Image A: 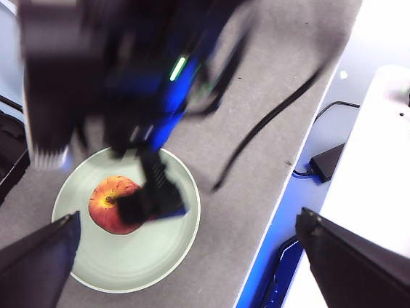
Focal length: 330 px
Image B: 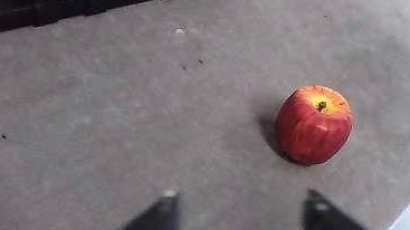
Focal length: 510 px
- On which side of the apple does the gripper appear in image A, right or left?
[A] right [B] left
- [A]
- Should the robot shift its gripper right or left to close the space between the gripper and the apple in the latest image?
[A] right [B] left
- [A]
